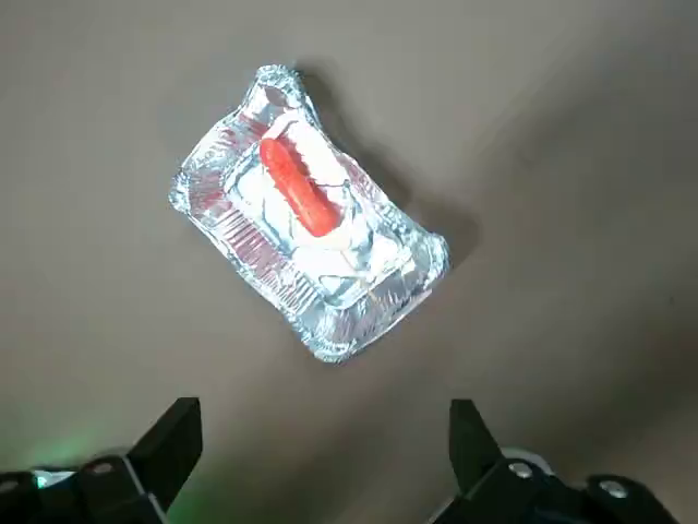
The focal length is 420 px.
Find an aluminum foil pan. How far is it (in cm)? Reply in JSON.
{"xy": [311, 263], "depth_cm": 41.1}
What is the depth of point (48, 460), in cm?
56.9
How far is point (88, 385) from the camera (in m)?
0.517
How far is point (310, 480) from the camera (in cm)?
50.0
